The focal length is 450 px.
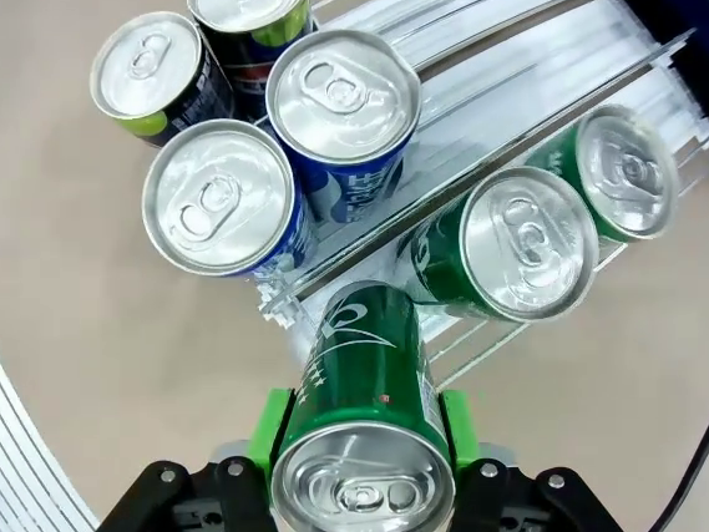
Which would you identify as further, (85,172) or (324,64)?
(85,172)

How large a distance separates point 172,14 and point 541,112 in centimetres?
24.1

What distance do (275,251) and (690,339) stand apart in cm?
32.6

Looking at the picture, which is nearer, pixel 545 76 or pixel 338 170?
pixel 338 170

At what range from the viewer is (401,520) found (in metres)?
0.11

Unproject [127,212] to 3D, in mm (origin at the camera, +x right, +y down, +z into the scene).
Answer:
(-156, -38, 281)

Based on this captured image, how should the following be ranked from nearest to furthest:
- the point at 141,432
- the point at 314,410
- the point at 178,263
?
the point at 314,410 < the point at 178,263 < the point at 141,432

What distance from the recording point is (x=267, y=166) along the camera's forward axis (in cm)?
14.0

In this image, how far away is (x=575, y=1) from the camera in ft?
0.95

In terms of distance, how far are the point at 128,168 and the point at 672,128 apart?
1.355ft

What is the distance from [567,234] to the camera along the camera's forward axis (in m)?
0.14

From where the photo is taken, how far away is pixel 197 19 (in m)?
0.16

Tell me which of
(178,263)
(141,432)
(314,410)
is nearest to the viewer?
(314,410)

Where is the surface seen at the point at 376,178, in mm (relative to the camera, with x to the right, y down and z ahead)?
(9, -34, 172)

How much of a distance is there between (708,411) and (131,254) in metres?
0.47

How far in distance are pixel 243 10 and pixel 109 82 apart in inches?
2.52

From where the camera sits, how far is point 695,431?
0.908 ft

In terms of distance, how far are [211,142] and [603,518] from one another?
0.507 feet

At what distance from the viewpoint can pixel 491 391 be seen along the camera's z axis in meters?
0.28

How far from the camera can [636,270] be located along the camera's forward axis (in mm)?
282

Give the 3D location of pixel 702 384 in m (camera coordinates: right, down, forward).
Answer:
(0.284, 0.093, 0.278)

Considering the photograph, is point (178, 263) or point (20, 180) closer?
point (178, 263)

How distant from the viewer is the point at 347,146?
141mm
